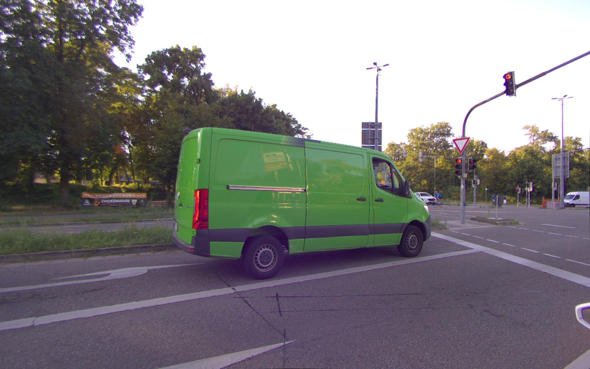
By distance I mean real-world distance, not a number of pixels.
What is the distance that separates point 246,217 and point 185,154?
1.38 metres

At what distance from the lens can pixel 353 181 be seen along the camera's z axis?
595 centimetres

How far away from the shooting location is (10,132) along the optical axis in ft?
50.3

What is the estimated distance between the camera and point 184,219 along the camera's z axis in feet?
15.0

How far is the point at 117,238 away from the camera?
7.01 m

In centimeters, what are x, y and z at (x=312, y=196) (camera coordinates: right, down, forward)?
(27, 16, 539)

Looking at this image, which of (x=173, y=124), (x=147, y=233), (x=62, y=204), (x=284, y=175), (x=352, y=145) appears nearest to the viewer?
(x=284, y=175)

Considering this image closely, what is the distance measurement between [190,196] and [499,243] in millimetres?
8331

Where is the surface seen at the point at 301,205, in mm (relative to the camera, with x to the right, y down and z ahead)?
(77, 310, 5275)

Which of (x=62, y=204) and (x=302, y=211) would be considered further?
(x=62, y=204)

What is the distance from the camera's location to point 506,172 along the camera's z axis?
60.0 meters

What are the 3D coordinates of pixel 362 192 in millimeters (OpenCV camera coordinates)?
(1298, 107, 6035)

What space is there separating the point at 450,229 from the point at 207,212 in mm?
9730

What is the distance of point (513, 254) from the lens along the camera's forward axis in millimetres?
6968

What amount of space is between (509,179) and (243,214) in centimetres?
7098

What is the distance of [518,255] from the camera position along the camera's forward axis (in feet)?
22.4

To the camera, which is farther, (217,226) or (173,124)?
(173,124)

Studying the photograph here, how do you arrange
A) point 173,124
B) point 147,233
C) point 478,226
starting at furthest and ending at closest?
point 173,124
point 478,226
point 147,233

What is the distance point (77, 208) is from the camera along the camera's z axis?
1904cm

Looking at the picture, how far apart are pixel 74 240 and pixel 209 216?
403cm

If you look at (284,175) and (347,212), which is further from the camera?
(347,212)

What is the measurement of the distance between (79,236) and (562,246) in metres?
12.1

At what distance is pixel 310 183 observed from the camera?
17.8ft
